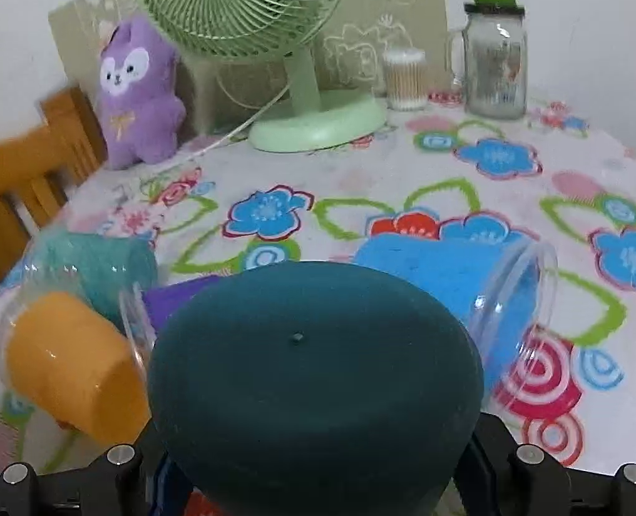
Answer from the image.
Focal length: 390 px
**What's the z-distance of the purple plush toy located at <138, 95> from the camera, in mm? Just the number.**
441

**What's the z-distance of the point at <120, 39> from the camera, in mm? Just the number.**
437

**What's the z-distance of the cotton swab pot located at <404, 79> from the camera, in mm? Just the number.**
445

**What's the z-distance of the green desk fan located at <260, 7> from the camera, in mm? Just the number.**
285

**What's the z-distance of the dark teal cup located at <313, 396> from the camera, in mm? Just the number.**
60

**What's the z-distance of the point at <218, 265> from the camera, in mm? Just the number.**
274

